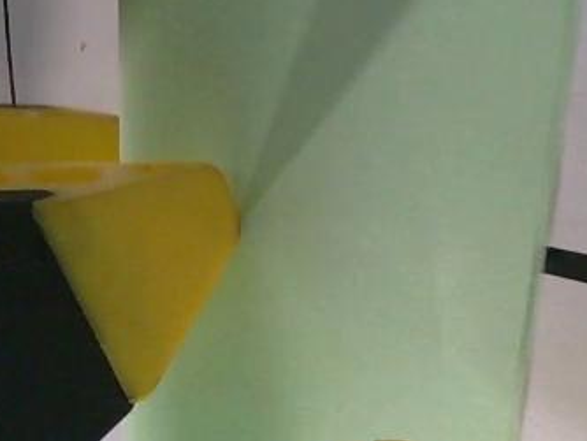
The spot at pixel x=76, y=132 is at a depth of 0.167 m.
The Euclidean distance from the spot at pixel x=76, y=132 to the spot at pixel x=324, y=81 measures 0.070 m.
The z-distance from the camera to the spot at pixel x=579, y=32 is 0.087 m.
Ranking the spot at pixel x=324, y=81 and the spot at pixel x=166, y=92 by depth, the farther comes out as the spot at pixel x=166, y=92.
From the lens, the spot at pixel x=136, y=27 is about 0.173 m away.
The spot at pixel x=238, y=287 is at a depth of 0.155 m.
Straight-line distance, the spot at pixel x=579, y=32 to the spot at pixel x=136, y=27: 0.116 m.
